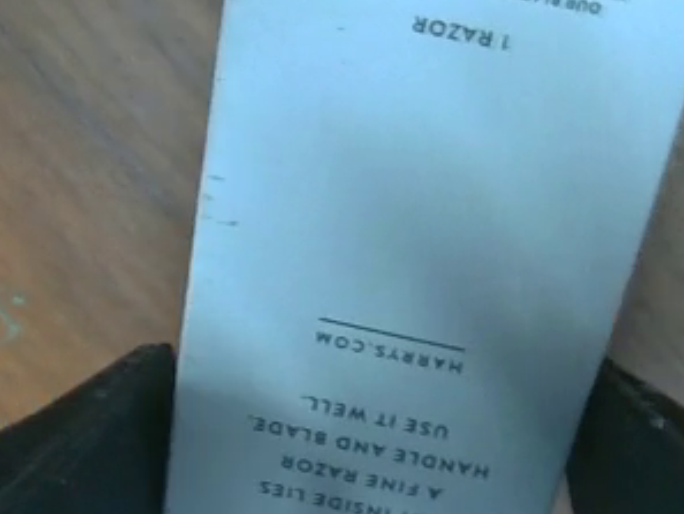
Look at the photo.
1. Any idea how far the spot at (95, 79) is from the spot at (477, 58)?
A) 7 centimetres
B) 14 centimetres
A
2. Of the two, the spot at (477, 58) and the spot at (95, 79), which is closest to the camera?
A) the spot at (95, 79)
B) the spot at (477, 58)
B
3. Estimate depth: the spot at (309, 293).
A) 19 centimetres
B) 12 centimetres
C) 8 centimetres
B
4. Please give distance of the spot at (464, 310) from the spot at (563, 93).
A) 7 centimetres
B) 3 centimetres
B
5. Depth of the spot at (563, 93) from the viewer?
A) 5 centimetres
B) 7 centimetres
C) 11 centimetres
C
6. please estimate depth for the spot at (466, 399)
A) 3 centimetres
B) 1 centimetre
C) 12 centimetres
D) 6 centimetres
C
